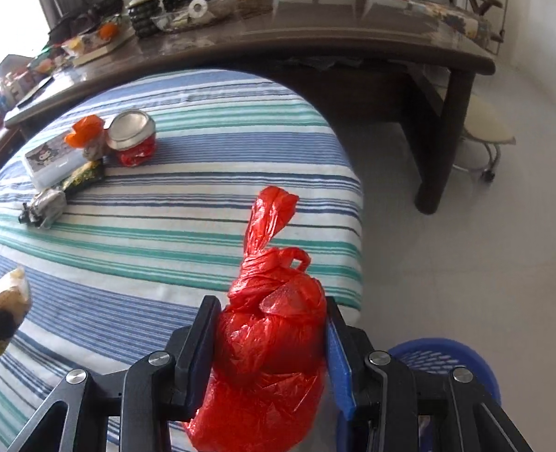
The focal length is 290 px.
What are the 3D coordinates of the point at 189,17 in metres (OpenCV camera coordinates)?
(-0.215, -0.524, 0.554)

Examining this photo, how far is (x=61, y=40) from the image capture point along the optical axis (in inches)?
46.82

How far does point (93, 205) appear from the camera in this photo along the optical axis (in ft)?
0.872

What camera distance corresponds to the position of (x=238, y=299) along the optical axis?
10.8cm

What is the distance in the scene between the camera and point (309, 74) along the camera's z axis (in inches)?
30.18

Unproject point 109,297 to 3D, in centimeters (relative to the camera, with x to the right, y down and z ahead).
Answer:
(-13.6, 5.8, 19.8)

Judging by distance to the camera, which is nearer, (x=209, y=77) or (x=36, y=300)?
(x=36, y=300)

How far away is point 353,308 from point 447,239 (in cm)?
68.1

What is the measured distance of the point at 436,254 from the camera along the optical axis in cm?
69.1

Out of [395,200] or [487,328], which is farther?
[395,200]

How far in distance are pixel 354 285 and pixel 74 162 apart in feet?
1.141

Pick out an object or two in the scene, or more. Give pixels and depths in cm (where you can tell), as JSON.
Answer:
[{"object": "blue basket", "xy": [446, 360], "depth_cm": 35.6}, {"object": "packet", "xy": [3, 300]}, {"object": "red plastic bag", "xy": [270, 364], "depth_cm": 9.5}]

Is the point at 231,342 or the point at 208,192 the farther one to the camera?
the point at 208,192

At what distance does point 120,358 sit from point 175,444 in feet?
0.242

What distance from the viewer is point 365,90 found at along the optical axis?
0.794m

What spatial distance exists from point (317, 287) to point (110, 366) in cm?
16.5

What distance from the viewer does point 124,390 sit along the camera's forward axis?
59 mm

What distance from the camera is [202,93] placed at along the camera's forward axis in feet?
1.278
